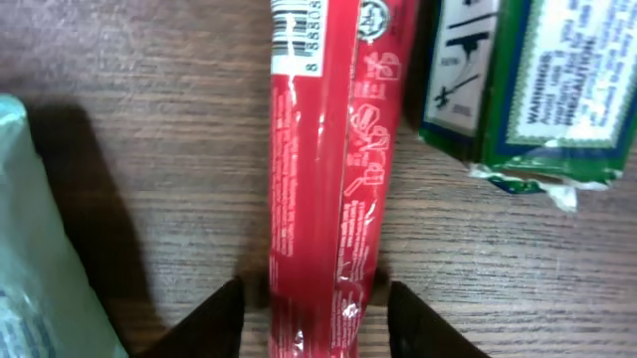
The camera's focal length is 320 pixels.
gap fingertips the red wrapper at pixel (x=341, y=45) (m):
0.069
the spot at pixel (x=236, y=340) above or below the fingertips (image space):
below
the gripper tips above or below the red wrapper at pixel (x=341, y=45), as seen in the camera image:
below
